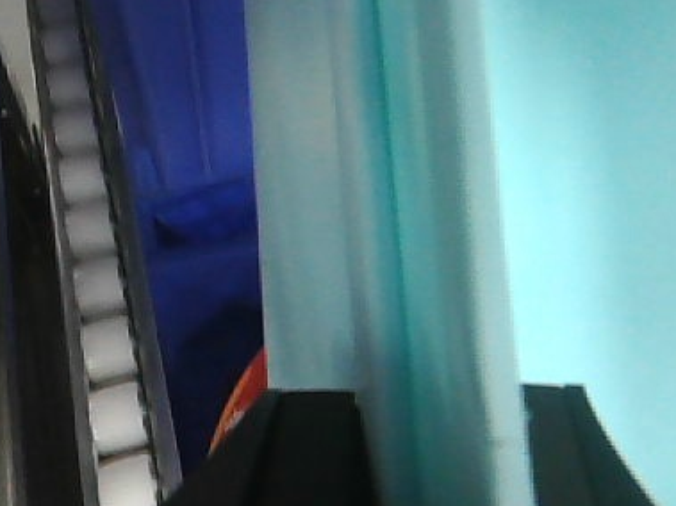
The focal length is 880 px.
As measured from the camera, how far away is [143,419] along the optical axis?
16.64 inches

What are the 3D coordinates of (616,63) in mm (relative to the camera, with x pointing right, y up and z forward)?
(69, 47, 213)

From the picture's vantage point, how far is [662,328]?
0.21m

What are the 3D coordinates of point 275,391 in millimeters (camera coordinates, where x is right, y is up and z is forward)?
(-8, -17, 112)

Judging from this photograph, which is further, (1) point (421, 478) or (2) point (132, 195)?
(2) point (132, 195)

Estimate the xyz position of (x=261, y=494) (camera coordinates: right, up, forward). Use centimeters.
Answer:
(-0.7, -2.4, 9.0)

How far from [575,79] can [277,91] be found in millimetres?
83

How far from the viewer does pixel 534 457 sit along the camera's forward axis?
0.09 metres

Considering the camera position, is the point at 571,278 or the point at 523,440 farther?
the point at 571,278

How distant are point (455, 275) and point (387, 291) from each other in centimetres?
1.5

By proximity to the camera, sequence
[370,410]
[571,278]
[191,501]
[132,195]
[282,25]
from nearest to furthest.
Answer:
[191,501]
[370,410]
[282,25]
[571,278]
[132,195]

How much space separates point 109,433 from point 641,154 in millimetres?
292

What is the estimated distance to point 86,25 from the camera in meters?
0.50

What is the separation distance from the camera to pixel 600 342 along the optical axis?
21.0 centimetres

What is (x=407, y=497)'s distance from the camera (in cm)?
9.8

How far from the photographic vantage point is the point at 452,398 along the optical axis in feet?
0.31

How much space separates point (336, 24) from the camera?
0.11 m

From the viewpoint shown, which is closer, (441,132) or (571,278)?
(441,132)

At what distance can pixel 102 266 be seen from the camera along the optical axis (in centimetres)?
46.4

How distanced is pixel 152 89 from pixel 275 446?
415 millimetres

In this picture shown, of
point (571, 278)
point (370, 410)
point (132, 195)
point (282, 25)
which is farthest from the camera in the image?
point (132, 195)

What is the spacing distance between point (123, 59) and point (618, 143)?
0.32m

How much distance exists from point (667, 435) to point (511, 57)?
0.10 metres
